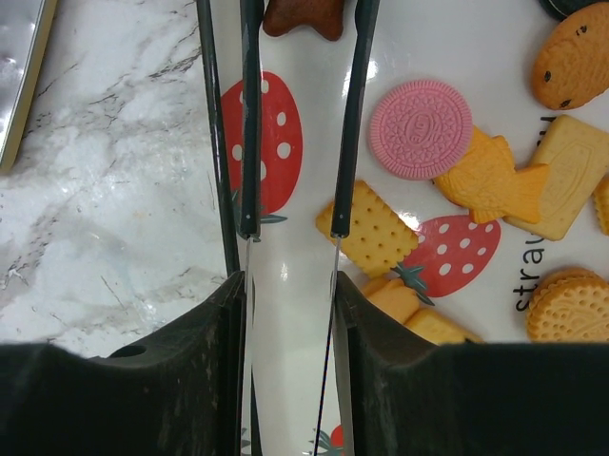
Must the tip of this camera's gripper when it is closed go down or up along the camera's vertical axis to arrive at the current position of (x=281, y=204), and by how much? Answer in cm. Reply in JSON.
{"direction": "up", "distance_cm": 3.3}

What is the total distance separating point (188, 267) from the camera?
20.5cm

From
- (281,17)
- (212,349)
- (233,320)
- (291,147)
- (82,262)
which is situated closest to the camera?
(212,349)

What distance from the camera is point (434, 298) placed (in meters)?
0.21

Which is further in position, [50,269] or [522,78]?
[50,269]

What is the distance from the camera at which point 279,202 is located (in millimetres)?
190

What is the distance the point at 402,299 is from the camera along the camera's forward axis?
0.19 meters

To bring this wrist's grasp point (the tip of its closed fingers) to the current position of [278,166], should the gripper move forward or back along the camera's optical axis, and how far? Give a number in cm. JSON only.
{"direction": "forward", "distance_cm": 3.6}

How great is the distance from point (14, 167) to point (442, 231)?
223 millimetres

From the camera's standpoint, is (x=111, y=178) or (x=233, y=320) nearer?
(x=233, y=320)

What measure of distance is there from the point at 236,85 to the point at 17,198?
0.429 ft

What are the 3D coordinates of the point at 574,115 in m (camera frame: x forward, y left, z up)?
(0.177, -0.128, 0.055)

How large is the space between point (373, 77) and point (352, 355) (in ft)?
0.44

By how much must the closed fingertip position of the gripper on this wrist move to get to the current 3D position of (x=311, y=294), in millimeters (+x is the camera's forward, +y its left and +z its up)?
(58, -8, -16)

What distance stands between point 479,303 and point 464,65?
4.97 inches

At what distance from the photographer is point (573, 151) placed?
0.17 m

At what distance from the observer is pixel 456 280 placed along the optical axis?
0.673ft

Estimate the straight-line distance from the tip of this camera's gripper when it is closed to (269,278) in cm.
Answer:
5.7

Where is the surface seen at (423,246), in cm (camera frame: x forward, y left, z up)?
(19.9, -6.2, -0.8)

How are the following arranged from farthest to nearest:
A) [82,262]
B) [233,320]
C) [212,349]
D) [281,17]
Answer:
[82,262] > [281,17] > [233,320] > [212,349]

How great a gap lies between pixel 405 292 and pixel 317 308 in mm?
51

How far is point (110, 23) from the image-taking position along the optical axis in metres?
0.17

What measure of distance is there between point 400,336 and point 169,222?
15.2 centimetres

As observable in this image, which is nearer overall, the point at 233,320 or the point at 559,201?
the point at 233,320

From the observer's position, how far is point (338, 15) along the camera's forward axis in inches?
6.23

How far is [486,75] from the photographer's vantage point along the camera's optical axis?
172 millimetres

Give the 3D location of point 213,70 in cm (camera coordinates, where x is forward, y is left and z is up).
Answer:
(16.0, 4.0, 6.9)
